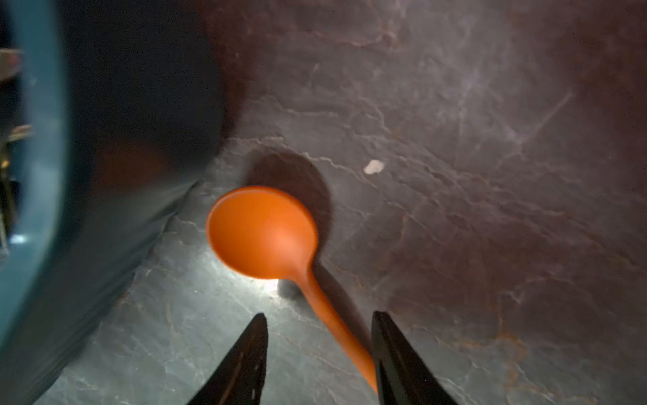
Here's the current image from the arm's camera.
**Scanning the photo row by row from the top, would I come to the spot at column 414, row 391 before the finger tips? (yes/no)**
No

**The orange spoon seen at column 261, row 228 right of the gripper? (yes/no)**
No

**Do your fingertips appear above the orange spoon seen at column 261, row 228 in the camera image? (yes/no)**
No

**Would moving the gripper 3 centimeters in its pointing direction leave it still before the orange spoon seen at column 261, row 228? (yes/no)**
No

